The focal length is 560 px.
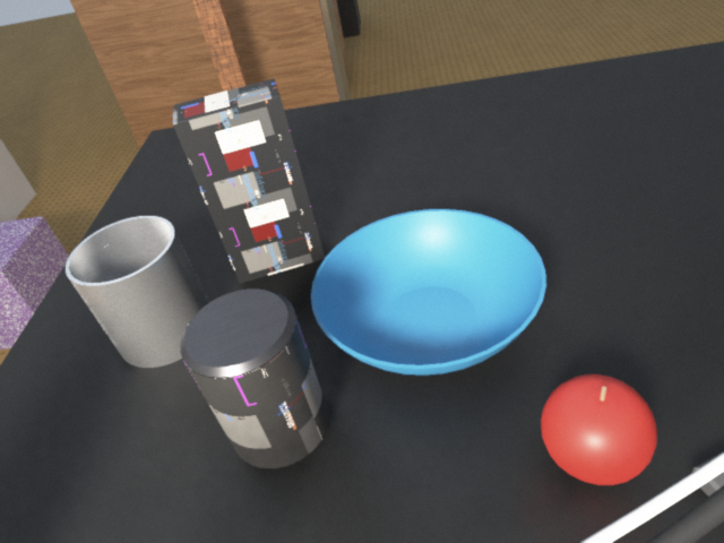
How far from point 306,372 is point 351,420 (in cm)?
7.2

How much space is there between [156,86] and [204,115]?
1861 mm

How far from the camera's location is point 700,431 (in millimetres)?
361

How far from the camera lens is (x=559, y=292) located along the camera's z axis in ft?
1.552

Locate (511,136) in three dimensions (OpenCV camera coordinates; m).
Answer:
(0.182, -0.164, 0.680)

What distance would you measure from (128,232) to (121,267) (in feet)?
0.117

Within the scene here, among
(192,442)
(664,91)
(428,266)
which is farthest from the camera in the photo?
(664,91)

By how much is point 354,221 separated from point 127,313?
0.253 metres

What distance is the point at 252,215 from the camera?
51.1cm

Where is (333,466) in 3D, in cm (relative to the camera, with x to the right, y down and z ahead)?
(-2.0, 13.5, 38.6)

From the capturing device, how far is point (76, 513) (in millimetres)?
393

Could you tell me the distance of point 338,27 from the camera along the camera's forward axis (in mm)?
2383

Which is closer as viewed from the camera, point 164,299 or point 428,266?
point 164,299

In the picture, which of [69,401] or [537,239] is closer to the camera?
[69,401]

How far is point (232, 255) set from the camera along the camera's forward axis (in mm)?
531

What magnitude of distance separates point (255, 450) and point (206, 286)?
0.229m

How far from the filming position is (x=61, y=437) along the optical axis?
44.7 cm

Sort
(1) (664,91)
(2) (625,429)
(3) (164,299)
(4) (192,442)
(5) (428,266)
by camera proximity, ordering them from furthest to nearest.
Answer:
(1) (664,91)
(5) (428,266)
(3) (164,299)
(4) (192,442)
(2) (625,429)

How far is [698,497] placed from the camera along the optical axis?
33.1cm

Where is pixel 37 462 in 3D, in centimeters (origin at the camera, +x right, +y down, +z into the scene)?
(-25.0, 14.7, 43.2)

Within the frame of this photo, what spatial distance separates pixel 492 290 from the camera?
47.3cm

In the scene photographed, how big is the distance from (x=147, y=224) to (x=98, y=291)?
0.283 ft
